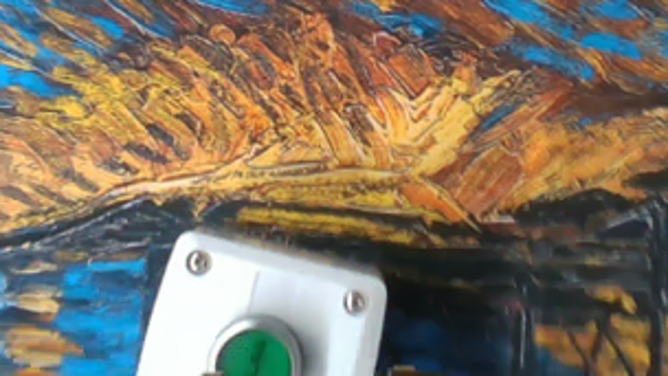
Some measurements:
**Depth estimate for the surface at column 247, row 115, please. Answer in cm.**
39.4 cm.

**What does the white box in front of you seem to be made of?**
It seems to be made of plastic.

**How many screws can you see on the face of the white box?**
You can see two screws.

**i need the depth for the small green button at column 258, row 348
Answer in cm.**
31.0 cm.

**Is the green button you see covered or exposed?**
Mostly exposed

